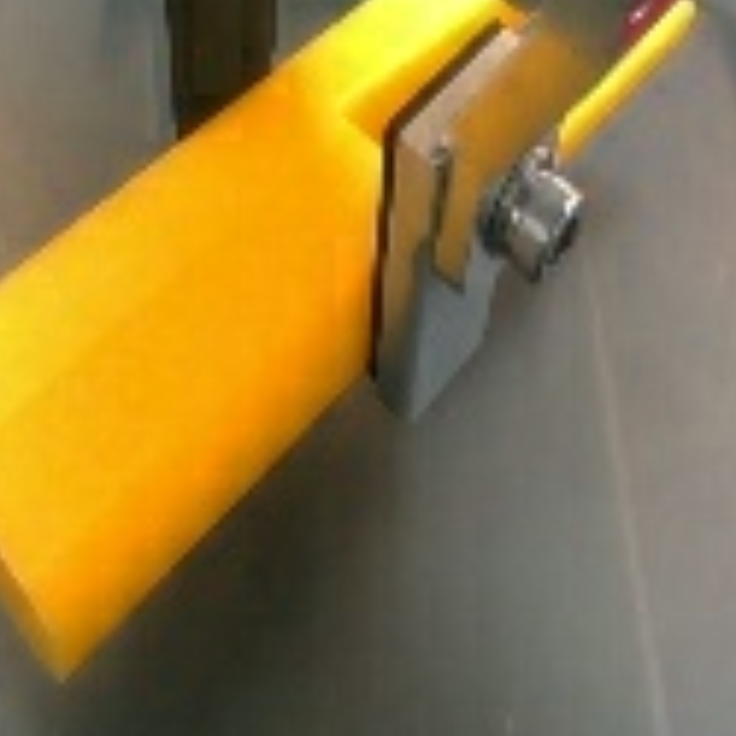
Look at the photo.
The z-distance from the camera to the spot at pixel (532, 615) is 15.8 centimeters.
The estimated depth of the spot at pixel (450, 438) from the camera is 17.5 centimeters.
Of the spot at pixel (627, 273) and the spot at pixel (450, 609), the one in front from the camera's view is the spot at pixel (450, 609).
Of the spot at pixel (173, 73) and the spot at pixel (132, 485), the one farther from the camera is the spot at pixel (173, 73).
The segment joining the spot at pixel (627, 273) and the spot at pixel (450, 609) has a length of 7.6 centimeters.
The spot at pixel (526, 680) lies at roughly 15.2 centimeters from the camera.
